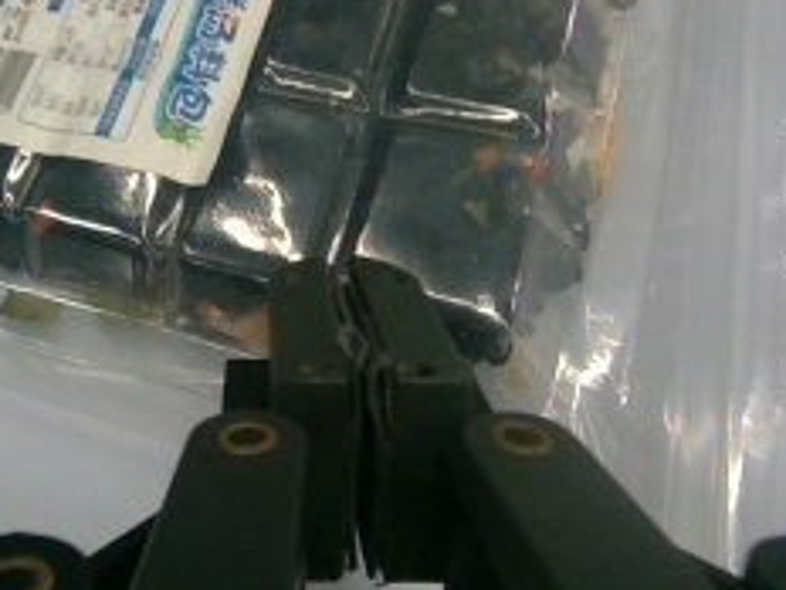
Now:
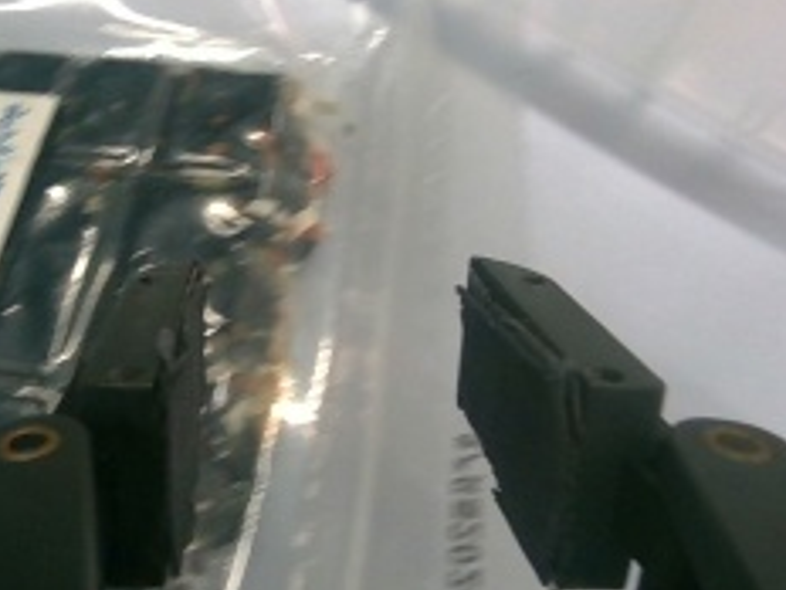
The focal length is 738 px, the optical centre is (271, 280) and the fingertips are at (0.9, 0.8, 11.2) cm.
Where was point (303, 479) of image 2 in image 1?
[659, 210]
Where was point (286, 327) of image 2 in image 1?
[612, 75]
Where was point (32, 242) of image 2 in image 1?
out of view
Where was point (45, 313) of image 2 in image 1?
[343, 30]
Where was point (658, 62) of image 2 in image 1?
out of view
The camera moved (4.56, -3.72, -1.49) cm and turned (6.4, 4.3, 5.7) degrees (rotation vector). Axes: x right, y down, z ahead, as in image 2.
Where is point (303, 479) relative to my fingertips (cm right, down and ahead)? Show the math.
Match in image 1: (659, 210)
Lens distortion: small
Corrected for the turn = (659, 210) rotated by (-6.4, -4.3, -5.7) degrees = (584, 260)
Shift in x = 584 - 303 = 281 px
Pixels from centre = 584 - 271 = 313 px
Depth = (focal length * move right - pixels from centre * move ahead) / shift = (738 * 4.56 - 313 * (-1.49)) / 281 = (3365.28 - (-466.37)) / 281 = 3831.65 / 281 = 13.6 cm
Right of the camera = (x - centre x) * depth / focal length = (303 - 271) * 13.6 / 738 = 0.6 cm
Down from the camera = (y - centre y) * depth / focal length = (479 - 280) * 13.6 / 738 = 3.7 cm
Offset = (right, down, depth) - fingertips = (0.6, 3.7, 13.6) - (0.9, 0.8, 11.2) = (-0.3, 2.9, 2.4) cm
If I closed now, would that point be between the fingertips? no
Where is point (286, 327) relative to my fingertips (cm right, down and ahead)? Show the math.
Match in image 1: (612, 75)
Lens distortion: small
Corrected for the turn = (612, 75) rotated by (-6.4, -4.3, -5.7) degrees = (523, 138)
Shift in x = 523 - 286 = 237 px
Pixels from centre = 523 - 271 = 252 px
Depth = (focal length * move right - pixels from centre * move ahead) / shift = (738 * 4.56 - 252 * (-1.49)) / 237 = (3365.28 - (-375.48)) / 237 = 3740.76 / 237 = 15.8 cm
Right of the camera = (x - centre x) * depth / focal length = (286 - 271) * 15.8 / 738 = 0.3 cm
Down from the camera = (y - centre y) * depth / focal length = (327 - 280) * 15.8 / 738 = 1.0 cm
Offset = (right, down, depth) - fingertips = (0.3, 1.0, 15.8) - (0.9, 0.8, 11.2) = (-0.6, 0.2, 4.6) cm
If I closed now, would that point be between the fingertips? no
